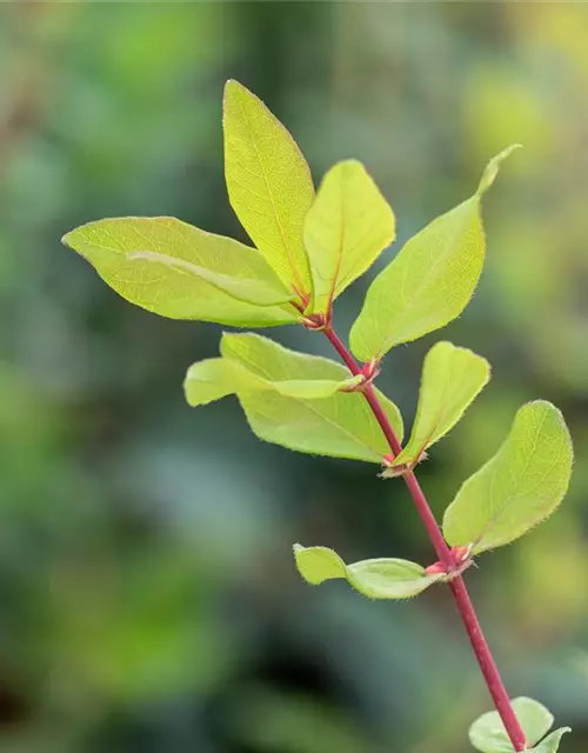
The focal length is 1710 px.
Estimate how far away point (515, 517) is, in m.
0.338
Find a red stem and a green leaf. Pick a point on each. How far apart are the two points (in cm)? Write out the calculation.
Red stem: pixel (445, 560), depth ≈ 33.5 cm
Green leaf: pixel (184, 271), depth ≈ 31.8 cm
Difference in the image plane ≈ 7.5 cm
Depth difference = 33.5 − 31.8 = 1.7 cm
Distance = √(difference in the image plane² + depth difference²) = √(7.5² + 1.7²) = 7.7 cm
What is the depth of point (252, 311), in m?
0.333
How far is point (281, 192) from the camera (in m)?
0.340
